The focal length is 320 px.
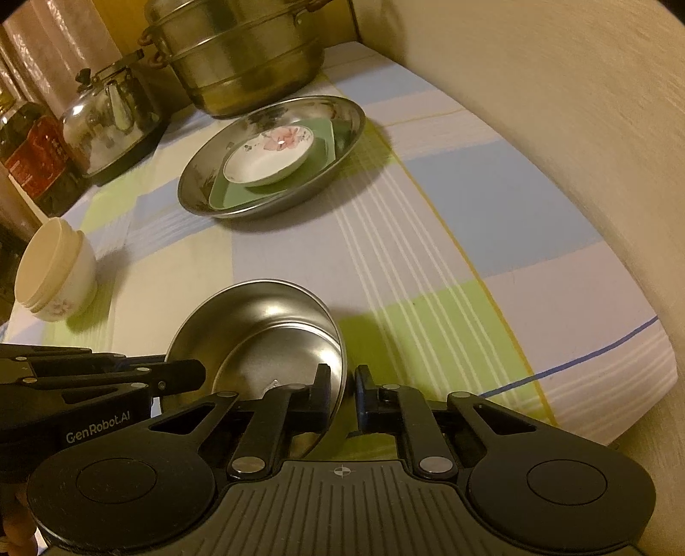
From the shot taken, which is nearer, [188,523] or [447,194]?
[188,523]

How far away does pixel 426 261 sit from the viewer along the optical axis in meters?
0.223

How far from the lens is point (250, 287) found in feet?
0.549

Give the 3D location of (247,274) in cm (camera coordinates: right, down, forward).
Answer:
(-7.9, -1.8, 25.9)

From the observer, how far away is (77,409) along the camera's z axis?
0.246 ft

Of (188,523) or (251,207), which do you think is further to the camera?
(251,207)

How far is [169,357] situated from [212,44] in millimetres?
444

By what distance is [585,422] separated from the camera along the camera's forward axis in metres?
0.138

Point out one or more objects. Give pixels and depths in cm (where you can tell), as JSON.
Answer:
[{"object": "white flowered dish", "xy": [268, 155], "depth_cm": 34.3}, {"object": "steel bowl", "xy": [274, 329], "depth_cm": 18.4}, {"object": "kettle", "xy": [107, 115], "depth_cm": 40.1}, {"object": "cream flowered cup", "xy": [56, 273]}, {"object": "bottle", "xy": [30, 149]}, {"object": "big steel pot", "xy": [240, 56], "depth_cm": 35.4}]

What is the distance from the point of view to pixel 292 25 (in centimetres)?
34.7

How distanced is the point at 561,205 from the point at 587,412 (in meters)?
0.171

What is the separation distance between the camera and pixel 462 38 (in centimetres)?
25.9

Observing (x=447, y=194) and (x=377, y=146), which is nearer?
(x=447, y=194)

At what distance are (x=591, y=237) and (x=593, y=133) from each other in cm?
8.5

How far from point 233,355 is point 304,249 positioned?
110 mm

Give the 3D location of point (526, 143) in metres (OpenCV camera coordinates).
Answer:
(0.187, -0.154, 0.257)

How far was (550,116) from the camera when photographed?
20.2 centimetres

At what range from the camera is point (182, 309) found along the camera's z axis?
0.259 meters
